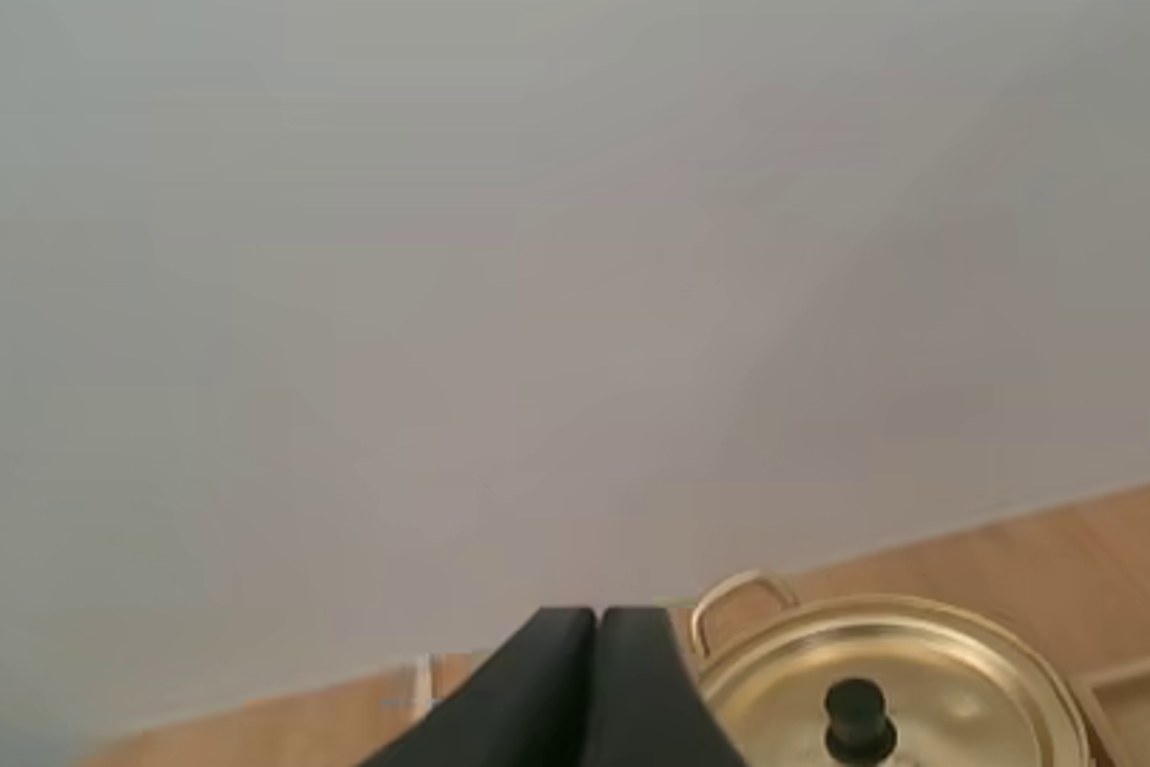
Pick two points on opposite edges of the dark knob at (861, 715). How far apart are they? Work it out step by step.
Physical size: about 3.3 cm
Endpoints: (861, 680), (861, 765)
Apparent size = 765 - 680 = 85 px
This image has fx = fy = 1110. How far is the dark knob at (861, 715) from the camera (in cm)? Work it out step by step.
Depth = focal length * physical size / apparent size = 1110 * 3.3 / 85 = 43.1 cm
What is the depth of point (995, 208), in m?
0.549
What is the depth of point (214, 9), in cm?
44.8
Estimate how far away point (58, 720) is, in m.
0.616
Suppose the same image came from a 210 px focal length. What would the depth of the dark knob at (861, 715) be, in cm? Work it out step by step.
Depth = focal length * physical size / apparent size = 210 * 3.3 / 85 = 8.2 cm
